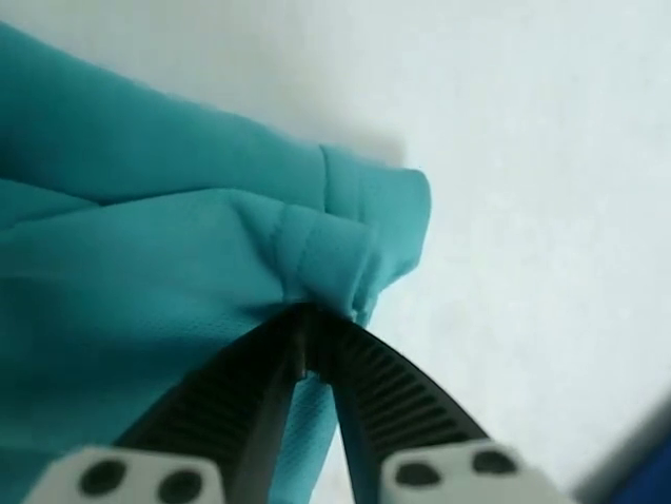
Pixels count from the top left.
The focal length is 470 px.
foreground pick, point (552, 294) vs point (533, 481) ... point (533, 481)
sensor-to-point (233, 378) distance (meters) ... 0.100
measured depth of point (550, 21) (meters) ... 0.106
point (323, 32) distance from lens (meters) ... 0.108
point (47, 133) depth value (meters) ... 0.111
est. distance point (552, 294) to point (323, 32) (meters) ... 0.089
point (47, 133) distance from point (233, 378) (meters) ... 0.071
